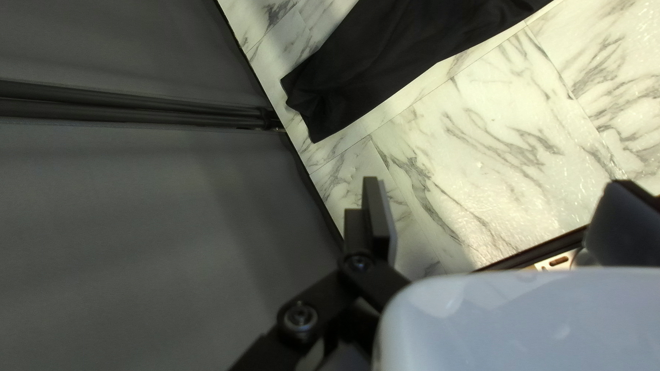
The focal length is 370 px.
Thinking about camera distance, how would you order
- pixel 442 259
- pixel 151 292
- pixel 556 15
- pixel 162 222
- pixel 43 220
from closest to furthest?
1. pixel 43 220
2. pixel 151 292
3. pixel 162 222
4. pixel 556 15
5. pixel 442 259

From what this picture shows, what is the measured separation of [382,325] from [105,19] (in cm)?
69.6

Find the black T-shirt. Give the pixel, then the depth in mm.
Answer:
[406, 62], 651 mm

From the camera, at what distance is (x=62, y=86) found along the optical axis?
47.6 cm

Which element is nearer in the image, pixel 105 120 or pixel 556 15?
pixel 105 120

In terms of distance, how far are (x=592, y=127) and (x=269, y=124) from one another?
1.896 ft

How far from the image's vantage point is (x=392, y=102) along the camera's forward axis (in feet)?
2.233

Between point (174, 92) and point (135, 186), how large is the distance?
0.212 m

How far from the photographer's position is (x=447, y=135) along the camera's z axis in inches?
25.25

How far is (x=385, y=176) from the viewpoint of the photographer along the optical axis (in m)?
0.702

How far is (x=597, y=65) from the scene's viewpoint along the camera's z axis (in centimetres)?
53.2

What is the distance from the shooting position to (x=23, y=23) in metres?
0.472

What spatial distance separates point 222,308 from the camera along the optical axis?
49.9 centimetres

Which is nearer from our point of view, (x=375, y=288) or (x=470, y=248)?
(x=375, y=288)

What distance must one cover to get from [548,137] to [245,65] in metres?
0.619

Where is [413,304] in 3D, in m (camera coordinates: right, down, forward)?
(0.016, 0.021, 0.072)

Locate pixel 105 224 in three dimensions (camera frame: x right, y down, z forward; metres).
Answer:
(-0.264, 0.035, 0.434)

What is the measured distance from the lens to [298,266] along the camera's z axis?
0.659 m
